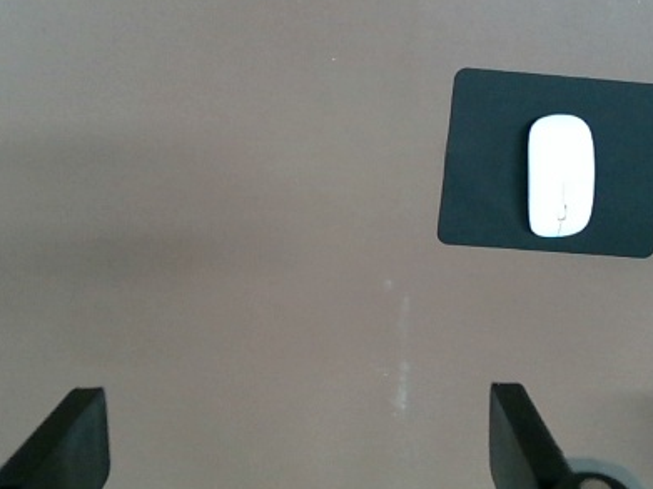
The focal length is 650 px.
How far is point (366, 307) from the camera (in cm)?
60.9
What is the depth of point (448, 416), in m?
0.632
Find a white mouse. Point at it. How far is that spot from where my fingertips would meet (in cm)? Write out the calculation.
Where the fingertips would meet: pixel (302, 397), depth ≈ 16.4 cm
White mouse: pixel (561, 141), depth ≈ 56.4 cm
Forward = object depth − fingertip depth = 56.4 − 16.4 = 40.0 cm
Right of the fingertips ≈ 20.2 cm
Down from the fingertips ≈ -7.2 cm
Total distance = √(forward² + right² + down²) = √(40.0² + 20.2² + (-7.2)²) = 45.4 cm
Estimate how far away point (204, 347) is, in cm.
61.3
